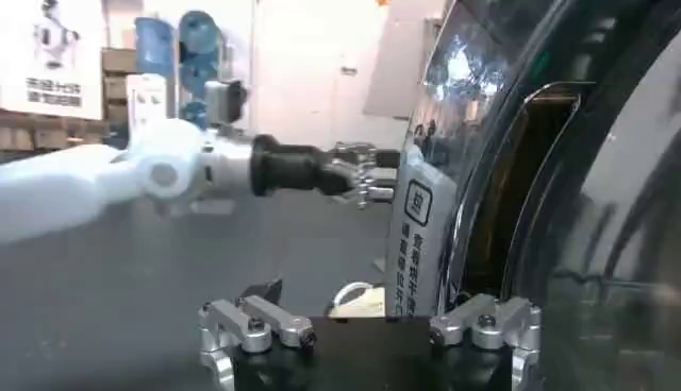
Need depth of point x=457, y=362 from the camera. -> 11.8 centimeters
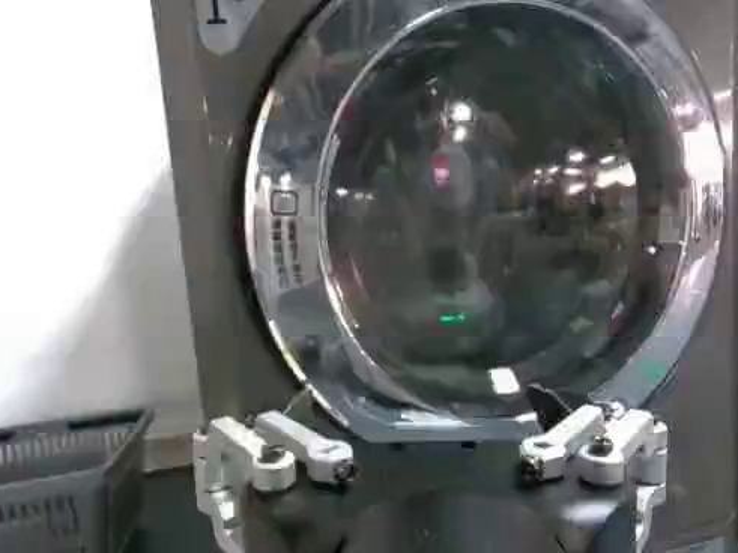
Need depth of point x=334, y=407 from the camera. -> 49.6 centimeters
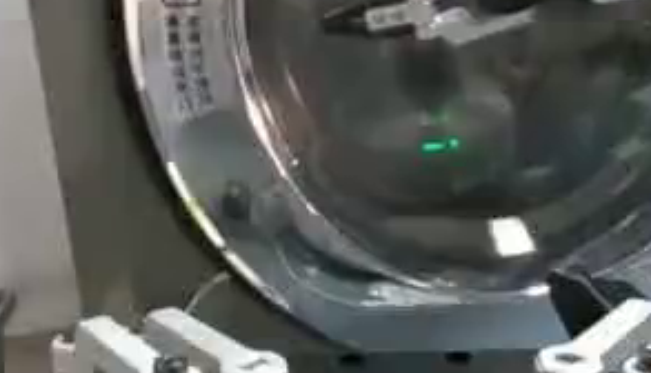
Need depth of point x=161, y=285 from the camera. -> 64.5 centimeters
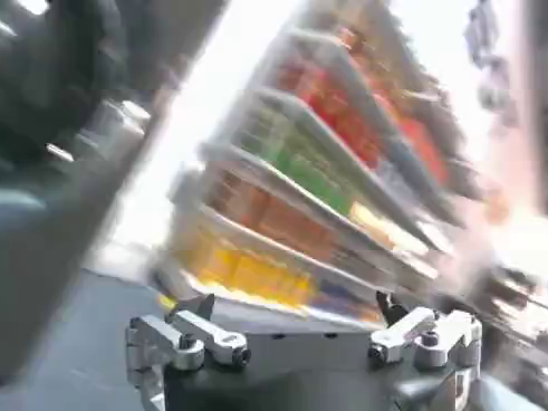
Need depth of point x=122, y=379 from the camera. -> 65.7 centimeters
